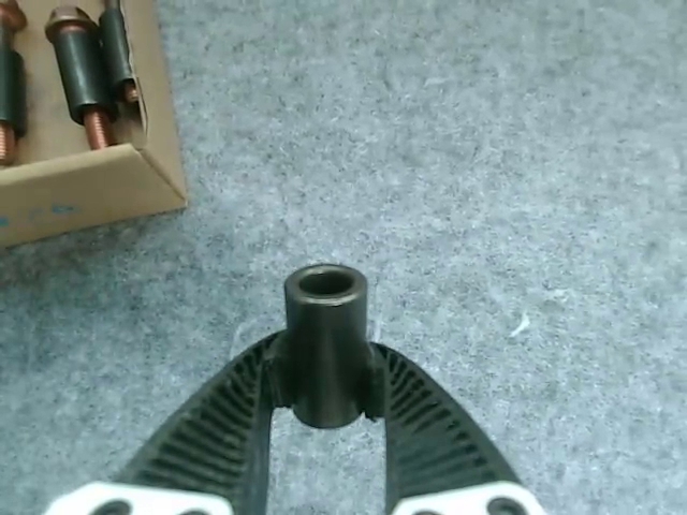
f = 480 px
Checking the point at <400, 212> against the sleeve at <324, 334>, the one with less depth is the sleeve at <324, 334>.
The scene depth at the point at <503, 357> is 19.2 cm.
Relative to the camera, the point at <419, 70> sits at a depth of 21.8 cm.
